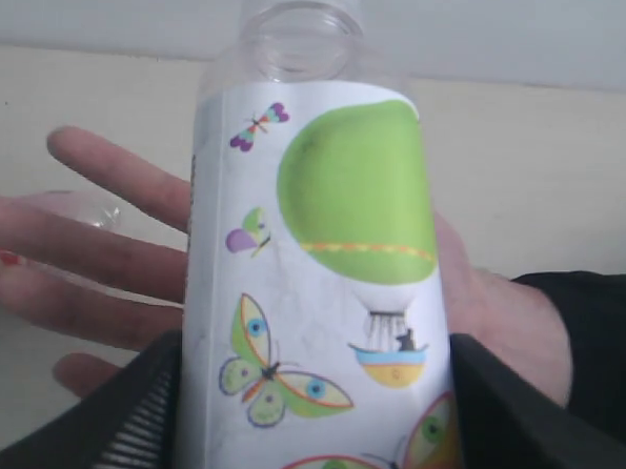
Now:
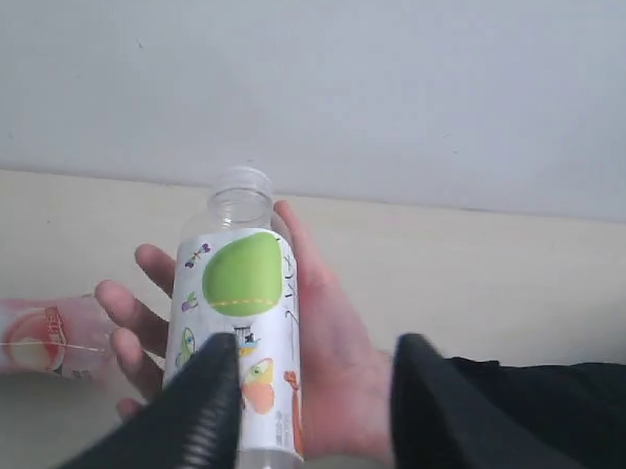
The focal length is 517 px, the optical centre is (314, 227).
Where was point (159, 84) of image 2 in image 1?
out of view
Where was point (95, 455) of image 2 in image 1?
on the gripper
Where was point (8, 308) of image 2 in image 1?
out of view
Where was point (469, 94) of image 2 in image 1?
out of view
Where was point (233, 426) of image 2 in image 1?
on the gripper
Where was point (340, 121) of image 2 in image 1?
out of view
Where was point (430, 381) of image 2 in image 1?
on the gripper
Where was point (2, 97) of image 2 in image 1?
out of view
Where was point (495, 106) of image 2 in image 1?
out of view
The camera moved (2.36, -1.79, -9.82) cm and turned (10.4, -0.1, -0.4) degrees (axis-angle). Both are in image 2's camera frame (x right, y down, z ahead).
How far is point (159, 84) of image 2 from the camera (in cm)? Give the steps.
In image 1: out of view, so can't triangulate
Depth by eye: about 47.4 cm
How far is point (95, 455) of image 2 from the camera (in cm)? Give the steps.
In image 1: it moves with the camera, so can't triangulate
Depth by eye: about 7.0 cm
